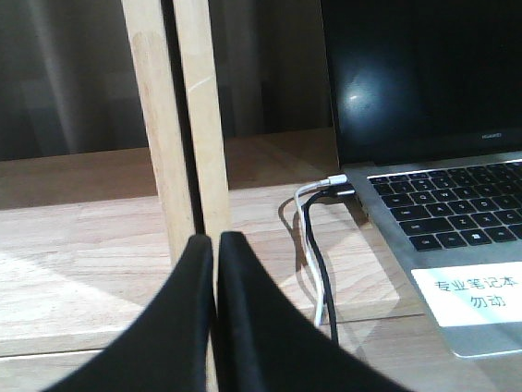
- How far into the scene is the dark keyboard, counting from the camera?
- 15.1 in
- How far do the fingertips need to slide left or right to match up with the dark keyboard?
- Right: 8.2 in
